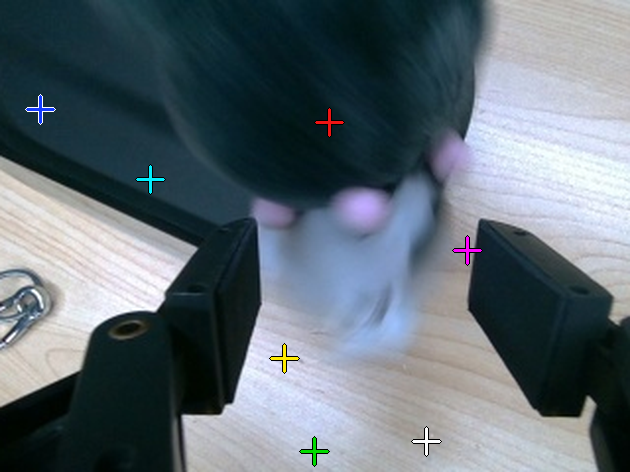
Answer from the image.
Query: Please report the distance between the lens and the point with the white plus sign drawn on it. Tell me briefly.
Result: 19.1 cm or so.
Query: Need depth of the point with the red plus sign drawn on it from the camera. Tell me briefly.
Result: 9.2 cm from the camera.
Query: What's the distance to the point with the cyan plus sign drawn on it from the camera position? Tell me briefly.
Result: 22.9 cm from the camera.
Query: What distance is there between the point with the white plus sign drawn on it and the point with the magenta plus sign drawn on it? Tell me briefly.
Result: I get 8.9 cm.
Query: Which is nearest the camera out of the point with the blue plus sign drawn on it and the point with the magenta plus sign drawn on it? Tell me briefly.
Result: The point with the magenta plus sign drawn on it, I think.
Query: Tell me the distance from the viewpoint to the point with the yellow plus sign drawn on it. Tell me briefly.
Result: Roughly 20.7 cm.
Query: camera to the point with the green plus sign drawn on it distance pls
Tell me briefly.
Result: Maybe 20.1 cm.
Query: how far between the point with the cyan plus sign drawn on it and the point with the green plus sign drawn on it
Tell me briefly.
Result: Close to 16.0 cm.
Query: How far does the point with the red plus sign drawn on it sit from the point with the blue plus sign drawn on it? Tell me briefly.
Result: About 22.7 cm, straight-line.
